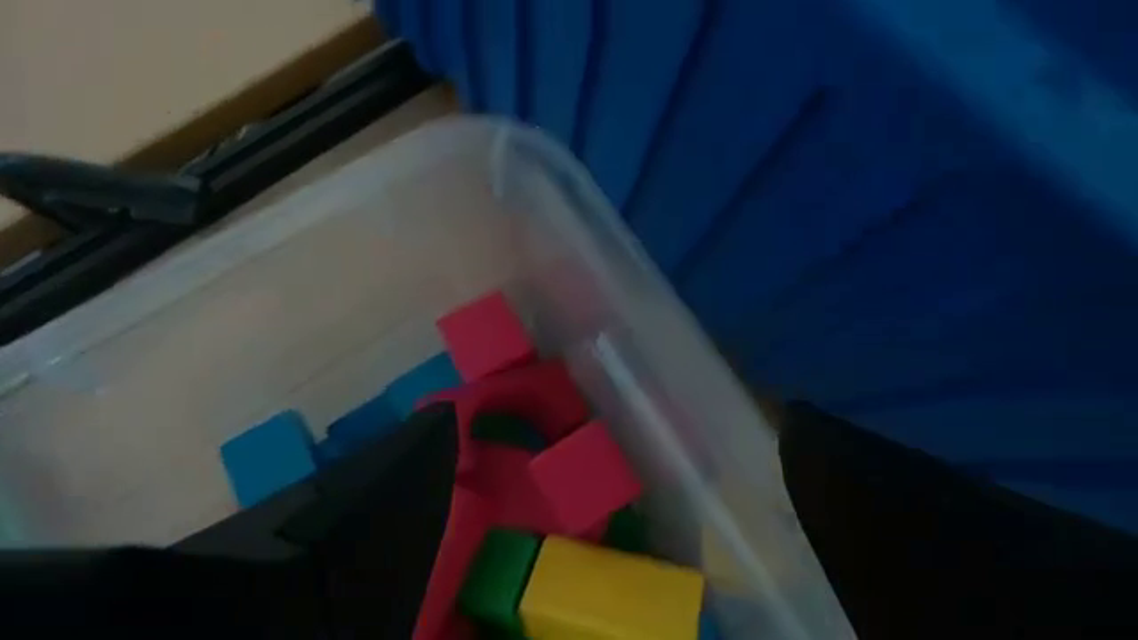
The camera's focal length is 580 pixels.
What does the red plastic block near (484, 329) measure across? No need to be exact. About 3 centimeters.
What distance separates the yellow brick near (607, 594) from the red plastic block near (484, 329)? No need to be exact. About 11 centimeters.
